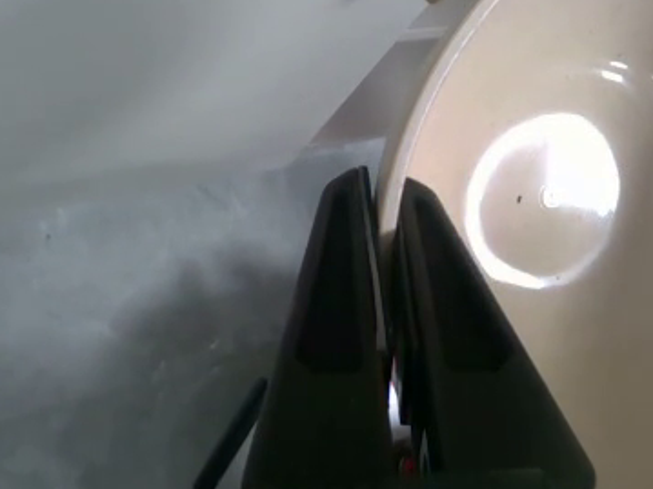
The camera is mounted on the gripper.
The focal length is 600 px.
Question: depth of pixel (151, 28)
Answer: Approximately 294 mm.

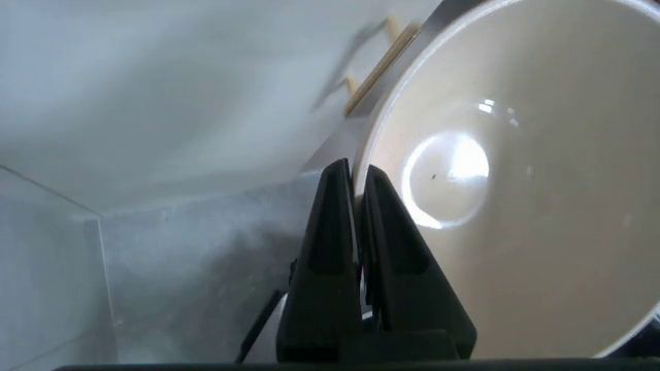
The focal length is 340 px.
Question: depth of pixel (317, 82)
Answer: Approximately 329 mm.

